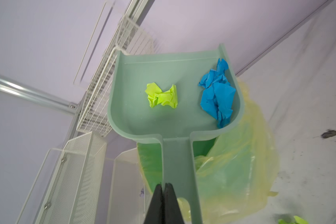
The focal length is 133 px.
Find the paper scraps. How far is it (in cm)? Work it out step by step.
Location: (162, 98)
Edges: (147, 95), (177, 96)
Apparent size = sqrt((177 - 147)^2 + (96 - 95)^2) = 30 px
Real size: about 3.7 cm
Distance from the camera = focal length * real size / apparent size = 133 * 3.7 / 30 = 16.4 cm
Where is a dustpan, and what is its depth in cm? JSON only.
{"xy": [163, 67], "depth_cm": 18.4}
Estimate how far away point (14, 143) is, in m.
0.371
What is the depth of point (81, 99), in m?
0.504
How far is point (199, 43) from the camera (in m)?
0.412
